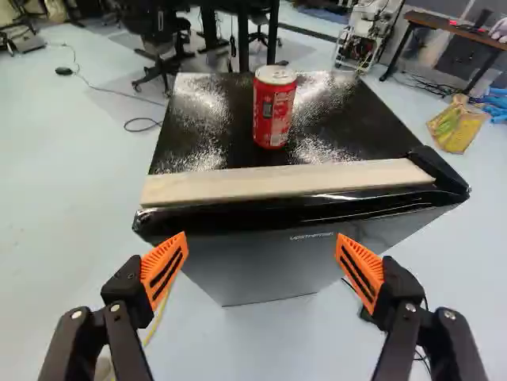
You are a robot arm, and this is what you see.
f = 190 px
**Question:** What size is the pale strip along its longest edge? Use inches. Leave out the unit.
**Answer:** 16.9

**Question:** The red can width? Use inches. Leave out the unit.
**Answer:** 2.2

**Question:** What is the depth value of the pale strip? Use inches. Leave out the unit.
**Answer:** 10.9

